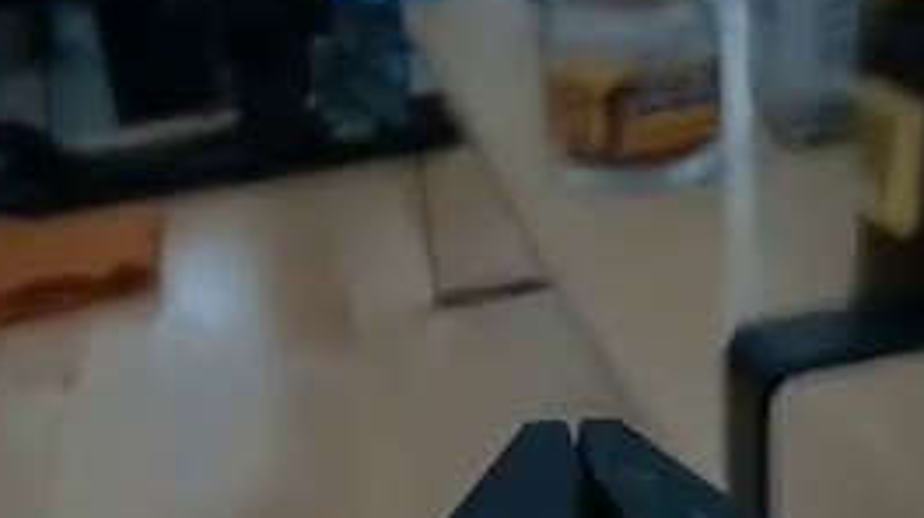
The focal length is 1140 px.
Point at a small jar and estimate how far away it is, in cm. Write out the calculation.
Location: (631, 43)
Edges: (545, 45), (713, 34)
Size in the image = sqrt((713 - 545)^2 + (45 - 34)^2) = 168 px
True size: about 3.7 cm
Depth = focal length * true size / size in the image = 1140 * 3.7 / 168 = 25.1 cm
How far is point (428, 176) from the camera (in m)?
0.719
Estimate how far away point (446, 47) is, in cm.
40.1
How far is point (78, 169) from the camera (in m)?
0.734
